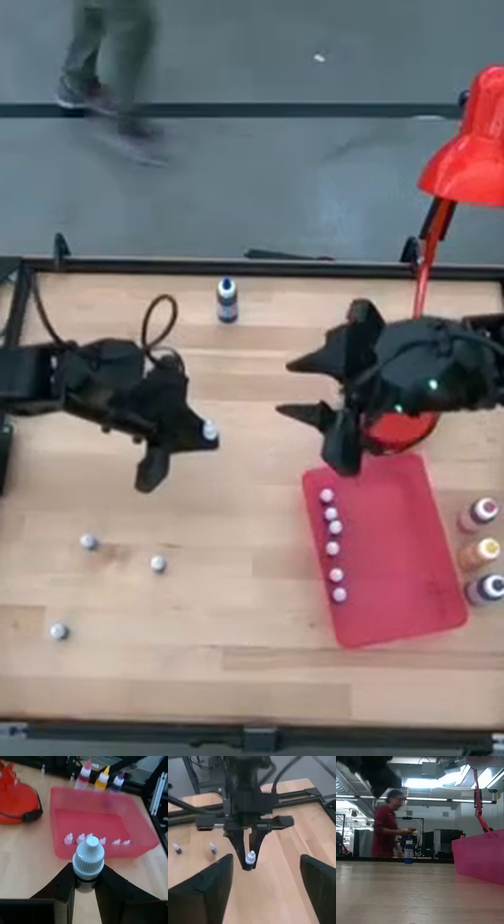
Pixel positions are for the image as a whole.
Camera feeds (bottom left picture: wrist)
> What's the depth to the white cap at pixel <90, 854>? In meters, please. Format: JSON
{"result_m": 0.077}
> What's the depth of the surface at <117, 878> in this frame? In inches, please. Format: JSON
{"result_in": 3.0}
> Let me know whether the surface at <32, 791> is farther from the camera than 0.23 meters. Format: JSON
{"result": true}
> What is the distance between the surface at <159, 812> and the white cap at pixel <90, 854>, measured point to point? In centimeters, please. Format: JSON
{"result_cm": 72.2}
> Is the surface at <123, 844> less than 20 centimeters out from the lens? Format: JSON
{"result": false}
